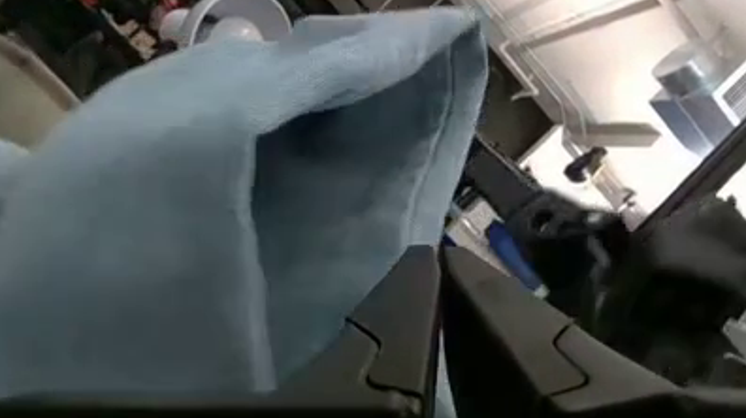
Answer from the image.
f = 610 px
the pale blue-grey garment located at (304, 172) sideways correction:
2.9cm left
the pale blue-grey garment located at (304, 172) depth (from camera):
15.9cm
